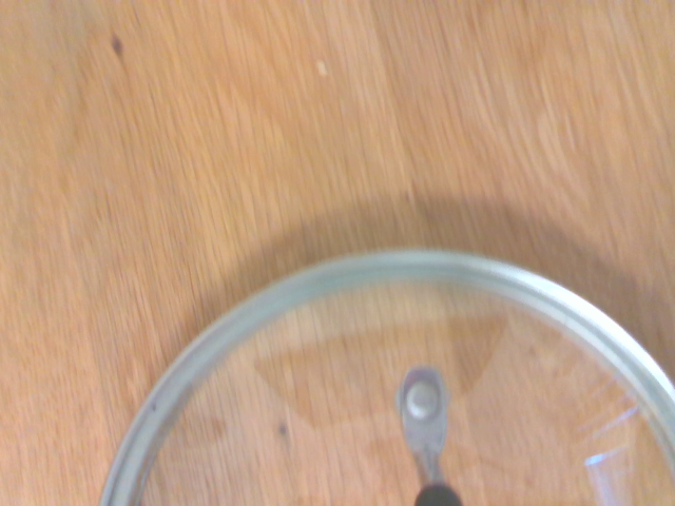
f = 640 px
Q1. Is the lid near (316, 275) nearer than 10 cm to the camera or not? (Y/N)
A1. N

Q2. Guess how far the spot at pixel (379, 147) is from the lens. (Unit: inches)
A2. about 7.6 in

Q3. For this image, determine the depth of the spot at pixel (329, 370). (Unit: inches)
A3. about 7.3 in

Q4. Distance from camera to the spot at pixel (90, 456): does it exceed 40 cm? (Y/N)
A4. N

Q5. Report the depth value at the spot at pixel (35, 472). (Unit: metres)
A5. about 0.184 m

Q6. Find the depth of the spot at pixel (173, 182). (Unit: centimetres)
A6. about 19.2 cm

